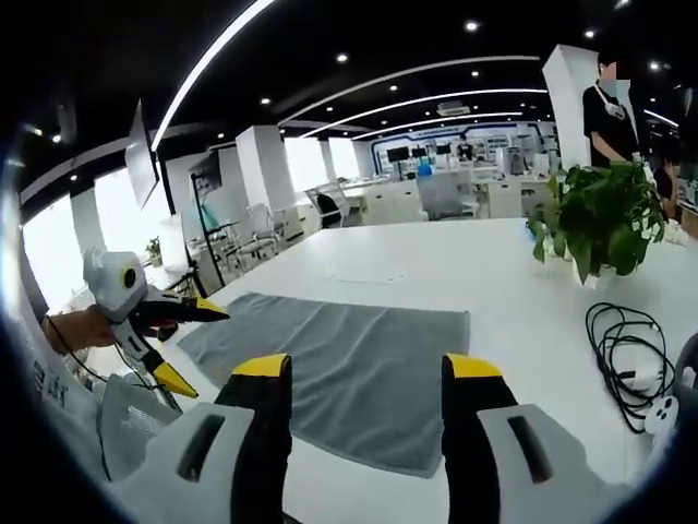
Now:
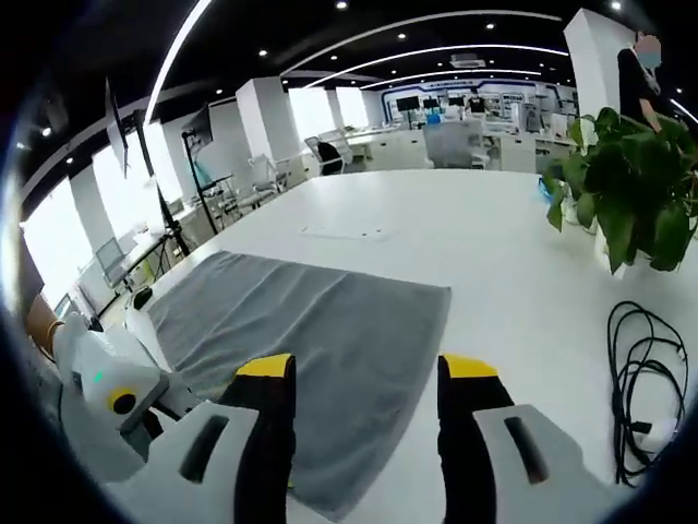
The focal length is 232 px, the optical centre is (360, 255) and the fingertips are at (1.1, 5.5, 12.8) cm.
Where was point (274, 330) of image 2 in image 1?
[330, 357]
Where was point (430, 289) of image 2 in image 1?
[452, 315]
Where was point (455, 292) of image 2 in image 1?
[472, 315]
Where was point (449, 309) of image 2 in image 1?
[470, 329]
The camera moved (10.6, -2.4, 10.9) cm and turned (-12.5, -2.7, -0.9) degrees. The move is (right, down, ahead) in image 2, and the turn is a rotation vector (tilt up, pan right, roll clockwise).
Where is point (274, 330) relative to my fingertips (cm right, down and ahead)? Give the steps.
Same point in image 1: (330, 357)
Lens distortion: too large to triangulate
Depth by eye ≈ 32.7 cm
Right of the camera ≈ -13.4 cm
Down from the camera ≈ 11.5 cm
From the fingertips = (right, down, depth) - fingertips = (-13.4, 11.5, 32.7) - (1.1, 5.5, 12.8) = (-14.5, 6.0, 19.9) cm
Between the fingers? no
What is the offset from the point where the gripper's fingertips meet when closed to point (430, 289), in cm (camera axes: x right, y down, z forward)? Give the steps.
Same point in image 1: (452, 315)
Lens distortion: too large to triangulate
Depth by eye ≈ 33.5 cm
Right of the camera ≈ 10.4 cm
Down from the camera ≈ 5.2 cm
From the fingertips = (right, down, depth) - fingertips = (10.4, 5.2, 33.5) - (1.1, 5.5, 12.8) = (9.3, -0.3, 20.7) cm
Between the fingers? no
